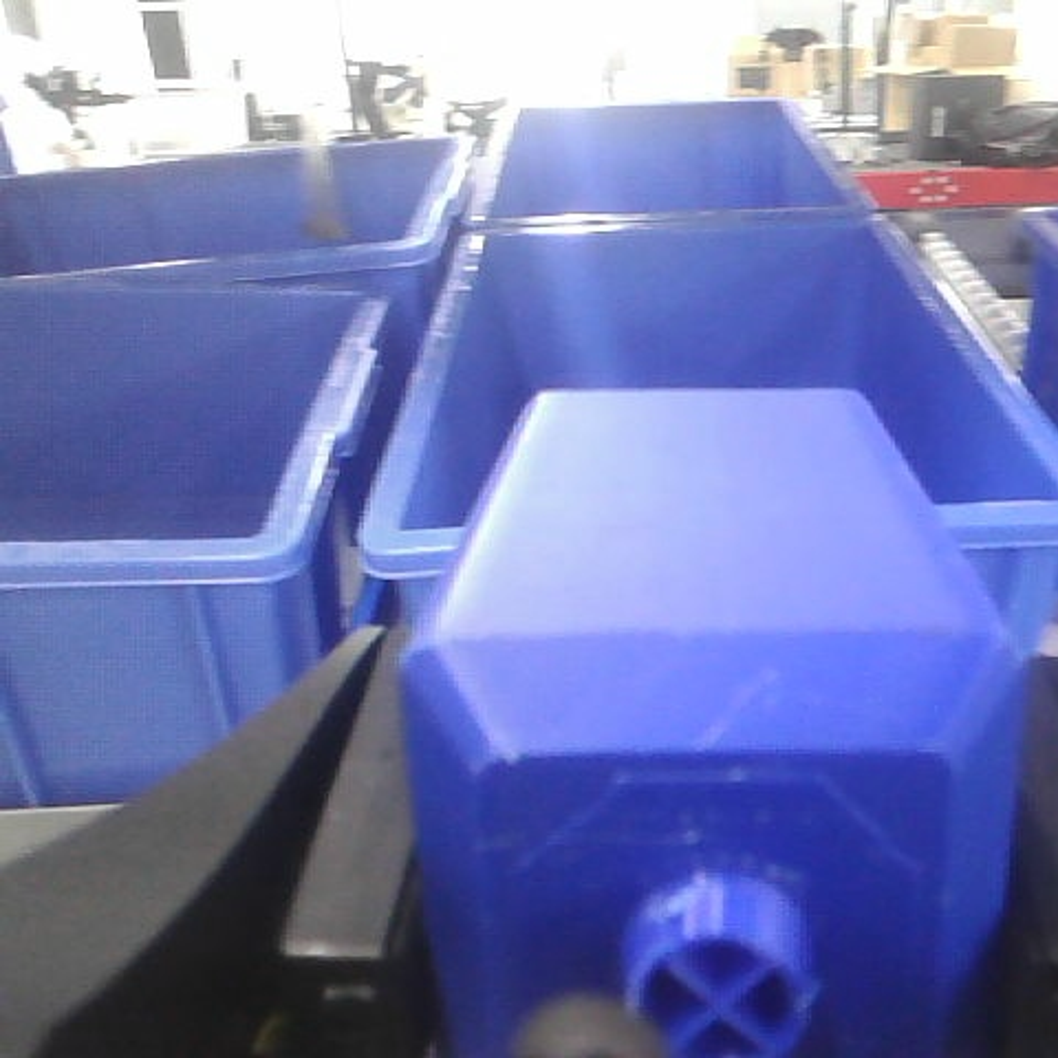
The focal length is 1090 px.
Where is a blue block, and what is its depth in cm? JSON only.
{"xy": [713, 671], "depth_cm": 7.5}
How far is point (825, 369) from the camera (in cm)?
90.4
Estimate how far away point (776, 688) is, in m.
0.073
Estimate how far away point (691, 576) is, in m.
0.086
